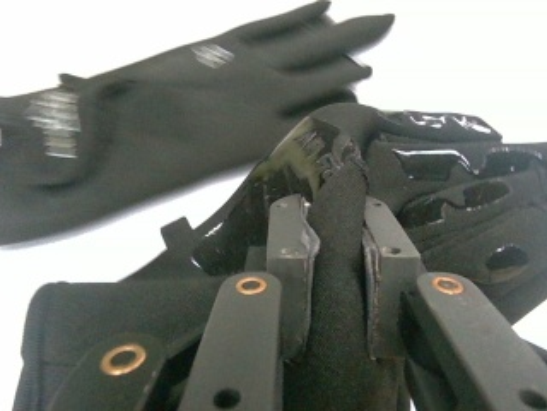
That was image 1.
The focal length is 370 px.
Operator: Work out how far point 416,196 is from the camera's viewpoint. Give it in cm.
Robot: approximately 13.0cm
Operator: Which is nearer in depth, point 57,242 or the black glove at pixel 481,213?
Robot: the black glove at pixel 481,213
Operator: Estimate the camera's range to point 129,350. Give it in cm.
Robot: approximately 5.8cm
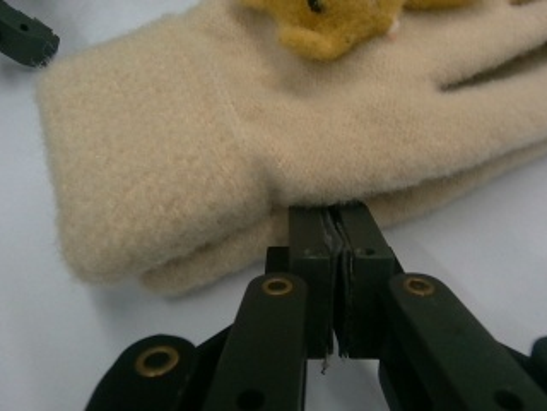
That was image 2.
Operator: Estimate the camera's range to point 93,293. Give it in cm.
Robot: approximately 11.9cm
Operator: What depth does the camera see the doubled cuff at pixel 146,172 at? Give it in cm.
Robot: approximately 9.5cm
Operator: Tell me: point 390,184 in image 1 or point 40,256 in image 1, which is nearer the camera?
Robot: point 390,184 in image 1
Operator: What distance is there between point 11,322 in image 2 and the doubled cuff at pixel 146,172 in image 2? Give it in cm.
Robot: approximately 7.1cm
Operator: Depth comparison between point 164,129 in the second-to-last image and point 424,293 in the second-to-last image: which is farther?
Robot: point 164,129 in the second-to-last image
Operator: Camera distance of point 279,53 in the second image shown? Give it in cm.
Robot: approximately 11.2cm
